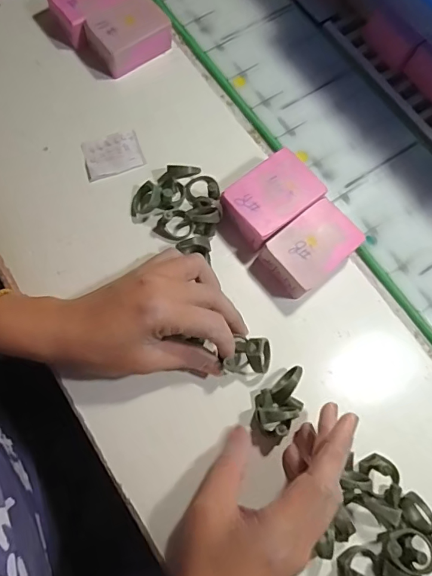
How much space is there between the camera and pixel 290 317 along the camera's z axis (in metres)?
0.371

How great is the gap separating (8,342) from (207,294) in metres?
0.142

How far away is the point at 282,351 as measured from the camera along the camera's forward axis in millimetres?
363

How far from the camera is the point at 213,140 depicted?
16.48 inches

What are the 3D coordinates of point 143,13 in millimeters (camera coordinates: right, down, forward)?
(-68, -255, 390)

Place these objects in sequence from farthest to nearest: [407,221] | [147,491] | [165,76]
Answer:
[165,76], [407,221], [147,491]

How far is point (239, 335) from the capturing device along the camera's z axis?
351mm

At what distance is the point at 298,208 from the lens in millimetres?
364

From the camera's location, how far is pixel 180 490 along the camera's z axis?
0.335 meters

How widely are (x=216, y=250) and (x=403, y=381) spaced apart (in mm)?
181

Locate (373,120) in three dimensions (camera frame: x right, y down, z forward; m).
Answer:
(0.144, -0.158, 0.418)

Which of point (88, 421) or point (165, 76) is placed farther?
point (165, 76)

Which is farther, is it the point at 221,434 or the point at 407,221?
the point at 407,221

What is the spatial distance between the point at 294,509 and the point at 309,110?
0.327 metres

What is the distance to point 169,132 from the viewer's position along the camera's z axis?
426 mm

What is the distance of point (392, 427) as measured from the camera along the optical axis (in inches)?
14.24

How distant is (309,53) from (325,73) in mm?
29

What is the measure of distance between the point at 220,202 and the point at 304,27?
0.749 ft

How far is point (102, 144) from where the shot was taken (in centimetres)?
38.8

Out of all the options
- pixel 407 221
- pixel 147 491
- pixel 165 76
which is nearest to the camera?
pixel 147 491

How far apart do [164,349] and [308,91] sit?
10.99 inches

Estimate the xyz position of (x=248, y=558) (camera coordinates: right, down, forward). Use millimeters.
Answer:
(17, 152, 271)
